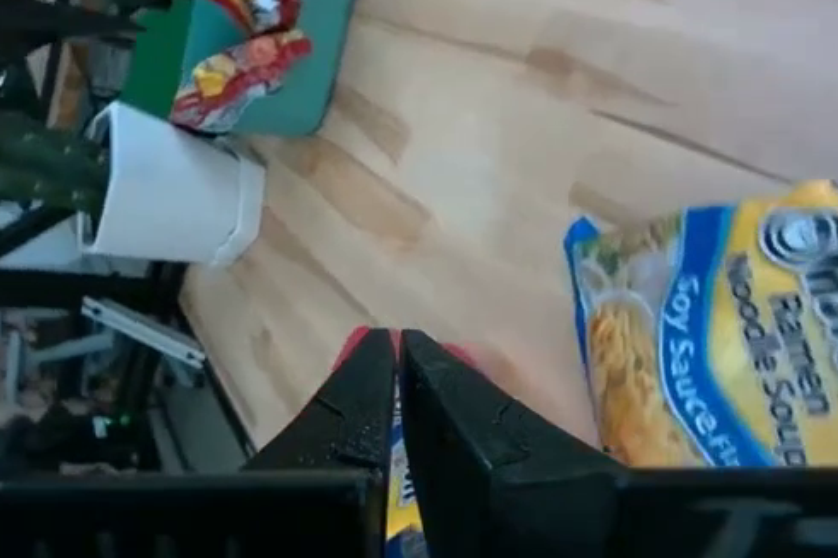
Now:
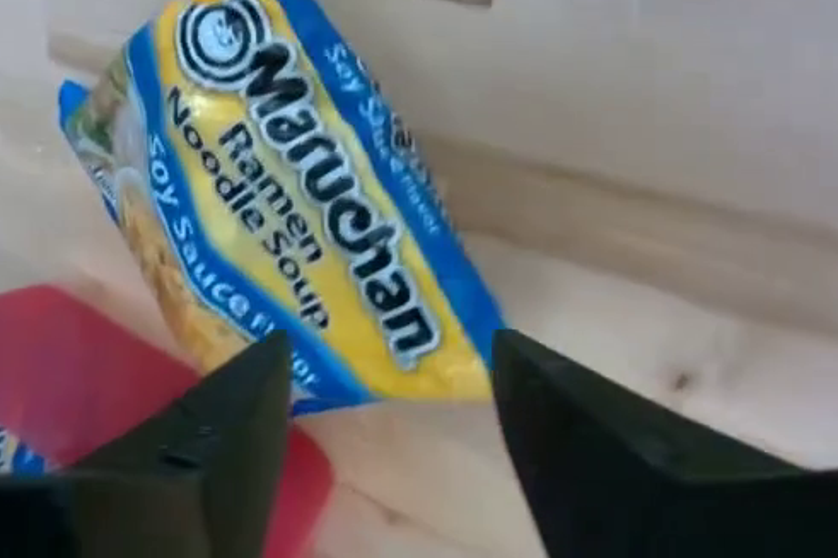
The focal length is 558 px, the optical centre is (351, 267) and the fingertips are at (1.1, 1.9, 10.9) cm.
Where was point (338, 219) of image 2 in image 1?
out of view
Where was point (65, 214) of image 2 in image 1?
[513, 306]
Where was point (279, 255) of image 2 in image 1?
[775, 398]
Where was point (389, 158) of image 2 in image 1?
out of view
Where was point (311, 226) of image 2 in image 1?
[827, 386]
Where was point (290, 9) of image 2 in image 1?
out of view
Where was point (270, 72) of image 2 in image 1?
[834, 268]
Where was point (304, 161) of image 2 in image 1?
out of view
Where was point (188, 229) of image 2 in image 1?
[688, 350]
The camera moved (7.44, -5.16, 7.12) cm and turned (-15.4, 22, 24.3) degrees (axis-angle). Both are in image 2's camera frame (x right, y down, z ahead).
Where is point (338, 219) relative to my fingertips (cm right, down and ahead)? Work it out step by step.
In image 1: out of view, so can't triangulate
Depth by eye ≈ 12.8 cm
Right of the camera = (x − centre x) × depth / focal length = (338 − 351) × 12.8 / 558 = -0.3 cm
Down from the camera = (y − centre y) × depth / focal length = (219 − 267) × 12.8 / 558 = -1.1 cm
From the fingertips = (right, down, depth) − fingertips = (-0.3, -1.1, 12.8) − (1.1, 1.9, 10.9) = (-1.4, -3.0, 1.9) cm
Would closing now pinch that exact spot? no
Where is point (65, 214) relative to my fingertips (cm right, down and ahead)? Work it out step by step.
In image 1: (513, 306)
Lens distortion: small
Without the rotation = (513, 306) rotated by (15.4, -22, -24.3) degrees = (270, 133)
Shift in x = 270 − 65 = 205 px
Pixels from centre = 270 − 351 = -81 px
Depth = (focal length × move right − pixels from centre × move ahead) / shift = (558 × 7.44 − (-81) × 7.12) / 205 = (4151.52 − (-576.72)) / 205 = 4728.24 / 205 = 23.1 cm
Right of the camera = (x − centre x) × depth / focal length = (65 − 351) × 23.1 / 558 = -11.8 cm
Down from the camera = (y − centre y) × depth / focal length = (214 − 267) × 23.1 / 558 = -2.2 cm
From the fingertips = (right, down, depth) − fingertips = (-11.8, -2.2, 23.1) − (1.1, 1.9, 10.9) = (-12.9, -4.1, 12.2) cm
Would closing now pinch that exact spot? no
